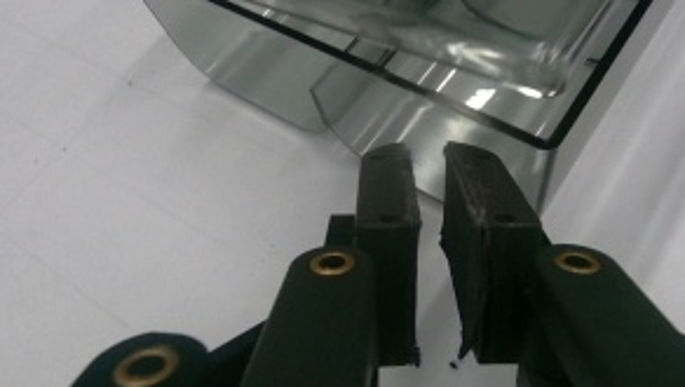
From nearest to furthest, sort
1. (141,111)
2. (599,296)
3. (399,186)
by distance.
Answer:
(599,296)
(399,186)
(141,111)

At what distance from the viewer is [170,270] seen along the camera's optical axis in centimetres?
14.1

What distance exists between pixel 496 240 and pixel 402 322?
0.020 meters

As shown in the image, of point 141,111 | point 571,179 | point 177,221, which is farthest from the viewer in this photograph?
point 141,111

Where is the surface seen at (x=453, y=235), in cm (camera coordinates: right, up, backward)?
(2.1, -0.8, -9.5)

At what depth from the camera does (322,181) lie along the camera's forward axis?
0.144 metres

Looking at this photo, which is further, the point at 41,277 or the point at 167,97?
the point at 167,97

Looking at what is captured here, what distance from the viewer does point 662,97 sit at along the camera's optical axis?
133 mm

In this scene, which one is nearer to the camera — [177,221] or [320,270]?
[320,270]

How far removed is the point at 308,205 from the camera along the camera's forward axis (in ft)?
0.465

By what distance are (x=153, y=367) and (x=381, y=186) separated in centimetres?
4.7

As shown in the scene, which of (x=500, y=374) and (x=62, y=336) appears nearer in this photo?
(x=500, y=374)

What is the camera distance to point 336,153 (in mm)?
148

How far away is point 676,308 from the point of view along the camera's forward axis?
0.106 metres

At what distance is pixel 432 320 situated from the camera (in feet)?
0.387

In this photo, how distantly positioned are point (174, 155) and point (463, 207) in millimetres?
104

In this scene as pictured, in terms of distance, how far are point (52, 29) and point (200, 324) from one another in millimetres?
140

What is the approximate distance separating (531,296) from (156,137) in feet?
0.429

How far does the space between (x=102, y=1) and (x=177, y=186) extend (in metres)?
0.099

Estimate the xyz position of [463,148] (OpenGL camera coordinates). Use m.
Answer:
(0.025, 0.009, -0.103)

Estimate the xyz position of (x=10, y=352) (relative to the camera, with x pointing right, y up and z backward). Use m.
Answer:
(-0.085, -0.042, -0.139)

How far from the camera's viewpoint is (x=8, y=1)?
0.220 metres

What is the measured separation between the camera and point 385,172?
9.5 centimetres
